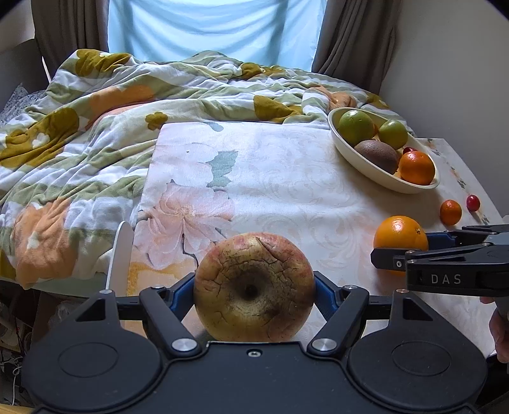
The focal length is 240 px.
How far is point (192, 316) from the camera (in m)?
0.16
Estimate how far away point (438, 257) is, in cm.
11.6
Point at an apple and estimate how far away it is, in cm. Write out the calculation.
Pixel: (253, 282)
Edges: (194, 287), (314, 287)
Apparent span = 314 - 194 = 120 px
Actual span ≈ 6.1 cm
Distance from the camera = focal length · actual span / apparent span = 240 · 6.1 / 120 = 12.2 cm
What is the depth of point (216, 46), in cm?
111.2
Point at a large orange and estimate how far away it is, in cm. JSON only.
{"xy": [416, 166], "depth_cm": 25.7}
